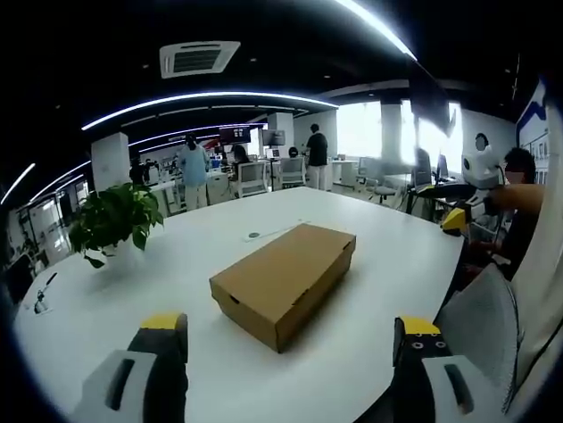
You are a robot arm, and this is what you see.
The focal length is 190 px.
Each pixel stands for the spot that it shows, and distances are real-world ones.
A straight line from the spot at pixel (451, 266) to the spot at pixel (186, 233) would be 98.5 centimeters long.
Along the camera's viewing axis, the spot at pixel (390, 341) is 22.2 centimeters out.
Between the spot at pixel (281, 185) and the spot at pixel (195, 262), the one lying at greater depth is the spot at pixel (281, 185).
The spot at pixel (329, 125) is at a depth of 512.7 centimeters.
